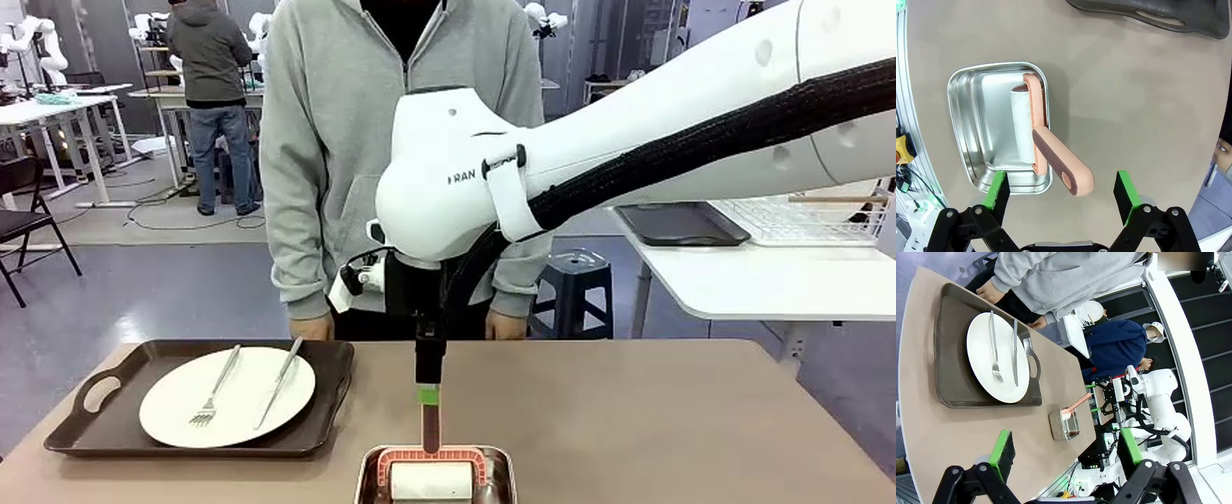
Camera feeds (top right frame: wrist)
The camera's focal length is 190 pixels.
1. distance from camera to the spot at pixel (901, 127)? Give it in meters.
It's about 0.424 m away.
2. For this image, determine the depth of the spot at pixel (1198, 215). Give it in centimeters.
It's roughly 156.1 cm from the lens.
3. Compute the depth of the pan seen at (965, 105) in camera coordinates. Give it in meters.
Roughly 0.246 m.
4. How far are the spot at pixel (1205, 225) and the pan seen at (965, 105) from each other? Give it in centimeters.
I'd say 266.3 cm.
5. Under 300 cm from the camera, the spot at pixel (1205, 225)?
Yes
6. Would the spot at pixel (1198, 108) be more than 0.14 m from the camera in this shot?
Yes
